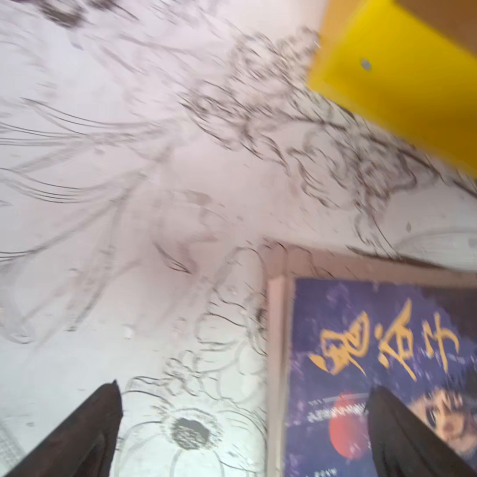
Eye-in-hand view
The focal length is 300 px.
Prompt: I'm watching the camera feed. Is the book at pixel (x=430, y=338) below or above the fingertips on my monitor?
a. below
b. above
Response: b

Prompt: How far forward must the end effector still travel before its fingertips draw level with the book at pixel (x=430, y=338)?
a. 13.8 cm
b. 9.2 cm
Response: b

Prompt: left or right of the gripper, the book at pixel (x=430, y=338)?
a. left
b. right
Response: b

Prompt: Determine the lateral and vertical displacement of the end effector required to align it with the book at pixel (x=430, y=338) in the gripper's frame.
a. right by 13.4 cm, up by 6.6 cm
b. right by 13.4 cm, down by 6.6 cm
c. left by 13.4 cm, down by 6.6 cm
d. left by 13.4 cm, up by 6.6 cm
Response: b

